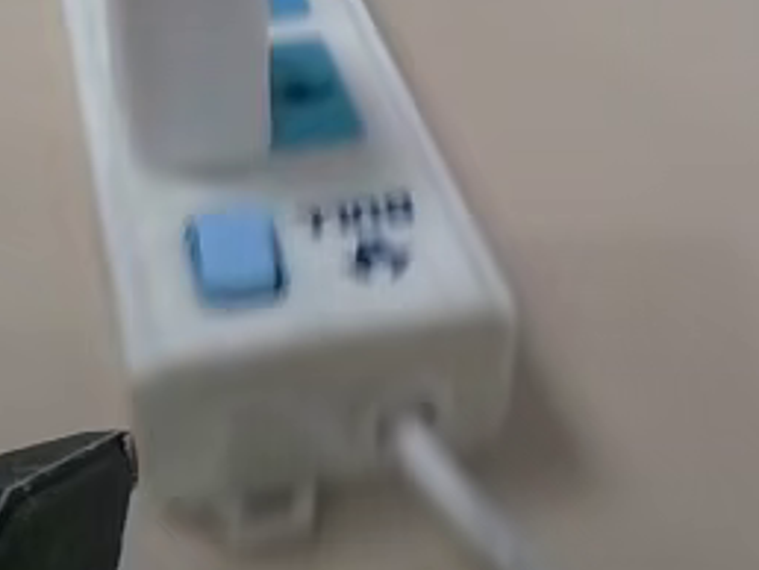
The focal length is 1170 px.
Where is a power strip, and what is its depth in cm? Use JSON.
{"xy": [313, 295], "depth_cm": 17.4}
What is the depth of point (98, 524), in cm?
9.2
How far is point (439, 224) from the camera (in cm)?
18.8
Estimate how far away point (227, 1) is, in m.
0.17
